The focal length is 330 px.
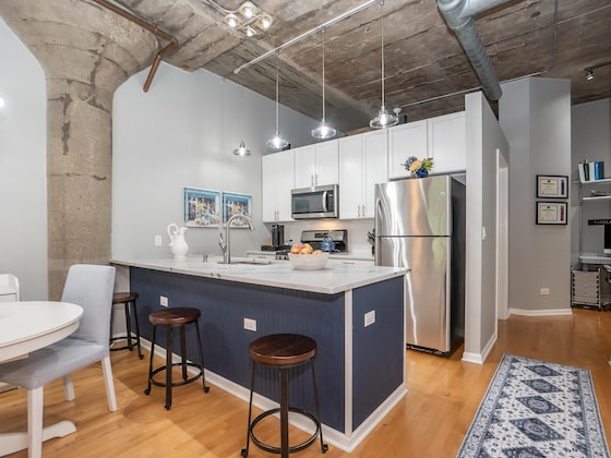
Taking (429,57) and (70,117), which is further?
(429,57)

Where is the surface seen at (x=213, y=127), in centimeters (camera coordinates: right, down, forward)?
(-122, -135, 433)

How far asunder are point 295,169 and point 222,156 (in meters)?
1.03

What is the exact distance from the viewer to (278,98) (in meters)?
5.18

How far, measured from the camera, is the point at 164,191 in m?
3.81

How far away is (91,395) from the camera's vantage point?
7.76 feet

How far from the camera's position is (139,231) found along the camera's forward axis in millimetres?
3588

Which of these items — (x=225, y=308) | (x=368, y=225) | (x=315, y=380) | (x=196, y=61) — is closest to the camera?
(x=315, y=380)

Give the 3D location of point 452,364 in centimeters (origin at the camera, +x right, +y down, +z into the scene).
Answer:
(130, 120, 295)

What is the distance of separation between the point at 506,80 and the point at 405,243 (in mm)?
3161

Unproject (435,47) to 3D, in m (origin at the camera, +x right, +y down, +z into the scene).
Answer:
(1.43, -2.00, 3.67)

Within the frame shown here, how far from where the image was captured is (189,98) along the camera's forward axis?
4.05m

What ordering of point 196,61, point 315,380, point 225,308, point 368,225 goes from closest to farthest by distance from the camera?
1. point 315,380
2. point 225,308
3. point 196,61
4. point 368,225

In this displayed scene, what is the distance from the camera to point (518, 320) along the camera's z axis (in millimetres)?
4462

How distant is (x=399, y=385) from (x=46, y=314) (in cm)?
225

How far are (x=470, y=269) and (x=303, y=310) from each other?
1875mm

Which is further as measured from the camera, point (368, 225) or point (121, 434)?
point (368, 225)

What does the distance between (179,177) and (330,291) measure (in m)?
3.01

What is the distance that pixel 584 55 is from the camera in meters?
3.97

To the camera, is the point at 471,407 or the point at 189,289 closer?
the point at 471,407

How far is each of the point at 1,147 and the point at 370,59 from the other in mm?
3761

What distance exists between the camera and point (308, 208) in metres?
4.52

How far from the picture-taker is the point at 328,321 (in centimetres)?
189
